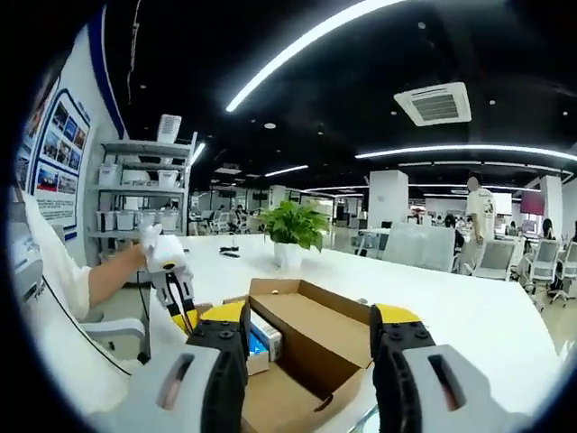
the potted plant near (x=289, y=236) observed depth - 0.88 m
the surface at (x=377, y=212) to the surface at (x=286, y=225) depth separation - 4.50 m
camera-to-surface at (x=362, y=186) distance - 5.23 m
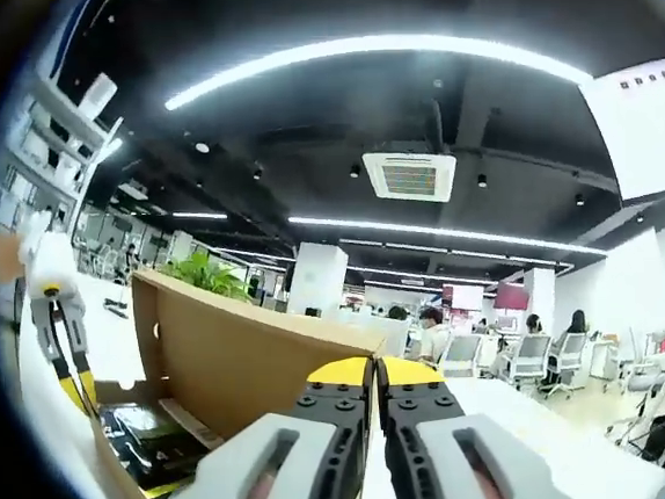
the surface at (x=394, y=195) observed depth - 2.96 m
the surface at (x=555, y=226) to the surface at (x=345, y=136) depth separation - 0.43 m
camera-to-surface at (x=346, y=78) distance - 1.74 m
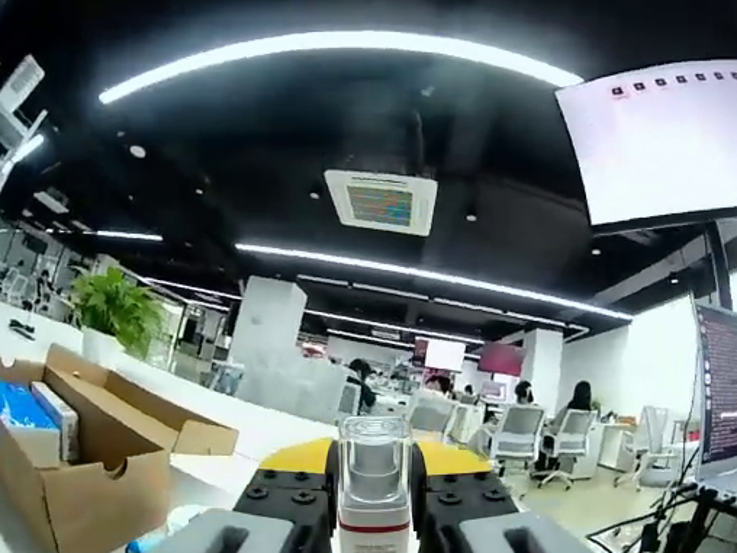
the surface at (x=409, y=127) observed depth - 2.20 m
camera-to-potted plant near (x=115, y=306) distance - 0.67 m
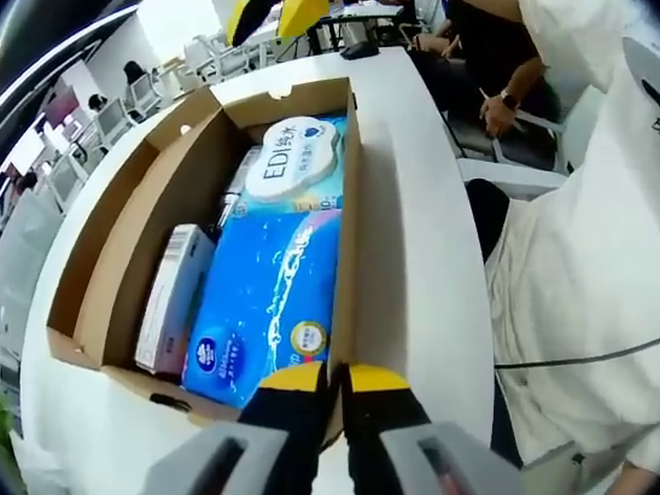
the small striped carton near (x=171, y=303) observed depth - 0.15 m
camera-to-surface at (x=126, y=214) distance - 0.22 m
